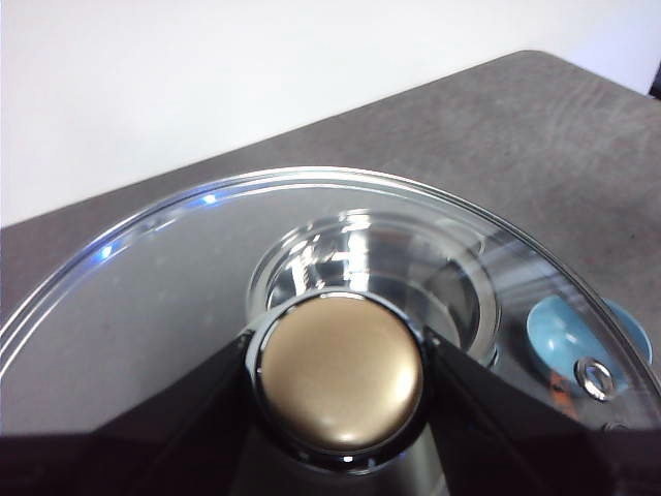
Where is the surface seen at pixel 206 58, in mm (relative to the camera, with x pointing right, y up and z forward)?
(-212, 306, 757)

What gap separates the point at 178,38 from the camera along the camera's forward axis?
71.8 centimetres

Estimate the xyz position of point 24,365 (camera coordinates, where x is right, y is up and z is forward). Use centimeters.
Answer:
(-10.1, -3.7, 15.1)

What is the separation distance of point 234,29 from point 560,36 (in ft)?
2.68

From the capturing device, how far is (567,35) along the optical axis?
1149 mm

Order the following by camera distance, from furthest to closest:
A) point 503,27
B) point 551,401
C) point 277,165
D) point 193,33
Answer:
1. point 503,27
2. point 277,165
3. point 193,33
4. point 551,401

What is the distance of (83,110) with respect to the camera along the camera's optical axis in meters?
0.71

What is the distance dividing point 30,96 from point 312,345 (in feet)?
2.44

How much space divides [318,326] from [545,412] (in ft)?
0.16

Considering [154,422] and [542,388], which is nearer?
[154,422]

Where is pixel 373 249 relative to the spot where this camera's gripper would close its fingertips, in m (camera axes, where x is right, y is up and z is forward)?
(0.014, 0.027, 0.059)

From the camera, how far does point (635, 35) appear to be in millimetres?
1300

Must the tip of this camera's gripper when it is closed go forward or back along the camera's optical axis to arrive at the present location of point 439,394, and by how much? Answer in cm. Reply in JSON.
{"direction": "back", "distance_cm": 2.5}

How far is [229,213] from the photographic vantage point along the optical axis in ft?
0.63

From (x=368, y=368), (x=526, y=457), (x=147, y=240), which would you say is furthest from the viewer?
(x=147, y=240)

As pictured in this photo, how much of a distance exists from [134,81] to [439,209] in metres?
0.68

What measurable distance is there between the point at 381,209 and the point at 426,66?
890mm

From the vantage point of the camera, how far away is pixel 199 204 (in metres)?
0.19

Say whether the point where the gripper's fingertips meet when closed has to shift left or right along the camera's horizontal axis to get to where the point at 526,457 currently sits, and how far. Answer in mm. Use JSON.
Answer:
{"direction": "right", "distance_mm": 28}

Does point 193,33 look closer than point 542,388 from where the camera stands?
No

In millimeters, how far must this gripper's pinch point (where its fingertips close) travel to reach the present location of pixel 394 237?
71

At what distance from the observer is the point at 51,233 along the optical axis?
750 mm

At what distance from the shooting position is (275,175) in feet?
0.65

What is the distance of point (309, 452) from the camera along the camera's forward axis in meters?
0.09

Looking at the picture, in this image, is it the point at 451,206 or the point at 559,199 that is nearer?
the point at 451,206

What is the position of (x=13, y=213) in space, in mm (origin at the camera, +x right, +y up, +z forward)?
(-519, 57, 753)

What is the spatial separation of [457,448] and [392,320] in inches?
1.18
